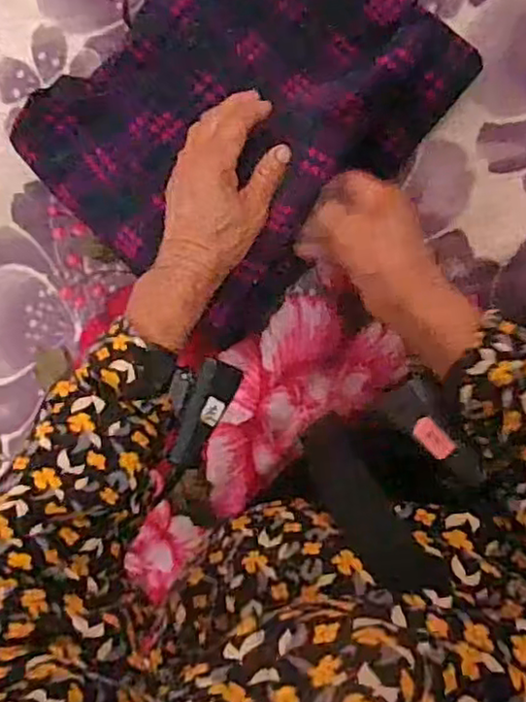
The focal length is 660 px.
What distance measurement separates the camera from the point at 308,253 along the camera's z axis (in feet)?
1.62

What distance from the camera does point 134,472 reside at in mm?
363

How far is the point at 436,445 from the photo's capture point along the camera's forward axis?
14.26 inches

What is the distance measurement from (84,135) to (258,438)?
0.862ft

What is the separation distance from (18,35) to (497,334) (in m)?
0.44

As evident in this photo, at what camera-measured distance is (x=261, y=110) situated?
43.5 centimetres

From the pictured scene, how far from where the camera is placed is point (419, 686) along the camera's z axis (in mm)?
231

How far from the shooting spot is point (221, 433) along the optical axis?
525 millimetres

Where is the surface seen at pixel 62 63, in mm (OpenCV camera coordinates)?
(-158, -232, 514)

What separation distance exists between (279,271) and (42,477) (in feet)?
0.78

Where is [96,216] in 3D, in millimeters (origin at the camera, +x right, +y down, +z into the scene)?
(-124, -105, 496)

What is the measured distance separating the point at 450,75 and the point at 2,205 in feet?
1.23

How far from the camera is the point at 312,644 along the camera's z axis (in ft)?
0.83

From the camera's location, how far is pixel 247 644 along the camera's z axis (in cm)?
26.3

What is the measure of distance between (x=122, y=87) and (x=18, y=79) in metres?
0.10

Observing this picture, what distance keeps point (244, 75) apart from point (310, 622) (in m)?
0.37

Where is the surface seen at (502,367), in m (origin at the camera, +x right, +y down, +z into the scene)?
(0.123, 0.006, 0.332)

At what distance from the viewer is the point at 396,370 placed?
488 millimetres
